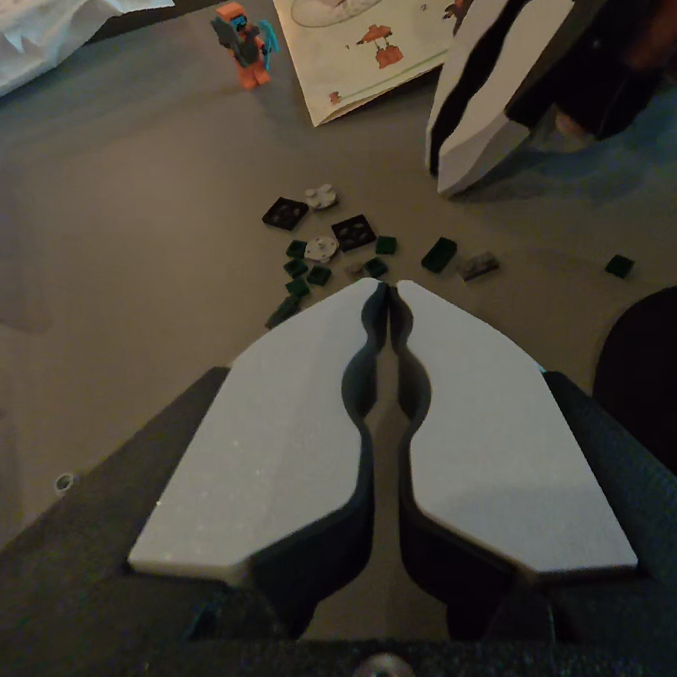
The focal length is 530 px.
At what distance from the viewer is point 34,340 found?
0.799ft

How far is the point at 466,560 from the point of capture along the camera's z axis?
66 millimetres

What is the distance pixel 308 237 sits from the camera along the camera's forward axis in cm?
24.7

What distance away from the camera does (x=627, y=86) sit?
0.609 ft

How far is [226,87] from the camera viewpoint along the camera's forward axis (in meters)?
0.336

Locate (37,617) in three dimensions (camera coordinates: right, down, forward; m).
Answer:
(-0.032, 0.030, 0.063)

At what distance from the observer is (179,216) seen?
273mm

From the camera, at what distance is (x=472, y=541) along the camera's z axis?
6.6cm

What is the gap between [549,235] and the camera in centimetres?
21.7

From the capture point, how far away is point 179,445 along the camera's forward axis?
3.26 inches

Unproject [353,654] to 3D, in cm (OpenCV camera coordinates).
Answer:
(0.2, 3.1, 5.3)
